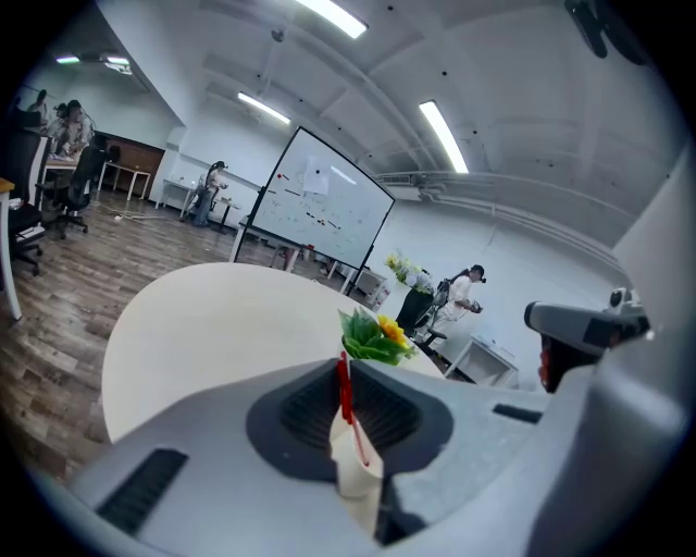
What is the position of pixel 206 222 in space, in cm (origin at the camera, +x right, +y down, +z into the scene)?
(-338.3, -135.0, 312.9)

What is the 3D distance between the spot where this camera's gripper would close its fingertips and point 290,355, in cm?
29.1

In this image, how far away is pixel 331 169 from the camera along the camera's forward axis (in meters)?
1.26

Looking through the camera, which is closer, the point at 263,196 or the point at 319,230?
the point at 263,196

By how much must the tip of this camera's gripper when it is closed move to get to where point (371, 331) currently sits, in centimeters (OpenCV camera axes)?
(4.3, 5.3, 20.5)

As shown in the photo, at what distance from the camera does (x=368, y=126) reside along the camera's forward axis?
9.262 feet

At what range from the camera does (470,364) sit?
82.76 inches

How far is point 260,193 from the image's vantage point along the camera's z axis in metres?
1.08

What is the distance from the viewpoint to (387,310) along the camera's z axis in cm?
71.3

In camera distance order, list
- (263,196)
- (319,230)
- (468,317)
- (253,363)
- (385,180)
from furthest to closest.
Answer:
(385,180), (468,317), (319,230), (263,196), (253,363)

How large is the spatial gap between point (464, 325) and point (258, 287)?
127.42 inches

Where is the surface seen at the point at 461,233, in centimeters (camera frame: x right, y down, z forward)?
(247.5, -95.9, 300.4)

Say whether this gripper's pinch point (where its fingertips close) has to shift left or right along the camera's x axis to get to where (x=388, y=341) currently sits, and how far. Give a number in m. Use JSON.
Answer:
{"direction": "right", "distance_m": 0.069}

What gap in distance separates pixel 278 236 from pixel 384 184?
3904mm

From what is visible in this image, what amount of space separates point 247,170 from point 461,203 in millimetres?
5307

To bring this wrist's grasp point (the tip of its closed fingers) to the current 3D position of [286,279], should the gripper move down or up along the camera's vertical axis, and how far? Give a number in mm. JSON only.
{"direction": "up", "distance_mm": 49}

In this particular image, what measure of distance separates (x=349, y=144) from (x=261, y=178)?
2625 millimetres

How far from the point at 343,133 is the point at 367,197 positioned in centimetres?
345.9

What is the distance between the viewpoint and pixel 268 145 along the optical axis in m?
3.57

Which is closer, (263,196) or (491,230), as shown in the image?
(263,196)

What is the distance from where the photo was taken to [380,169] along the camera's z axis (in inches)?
172.56

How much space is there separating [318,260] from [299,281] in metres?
4.72

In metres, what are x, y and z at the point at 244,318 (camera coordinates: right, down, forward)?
(-0.252, 0.100, 0.361)

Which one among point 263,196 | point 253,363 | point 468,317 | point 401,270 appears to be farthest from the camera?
point 468,317

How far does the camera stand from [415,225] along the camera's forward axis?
389.2cm

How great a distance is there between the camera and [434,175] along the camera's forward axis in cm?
305.2

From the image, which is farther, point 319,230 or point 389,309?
point 319,230
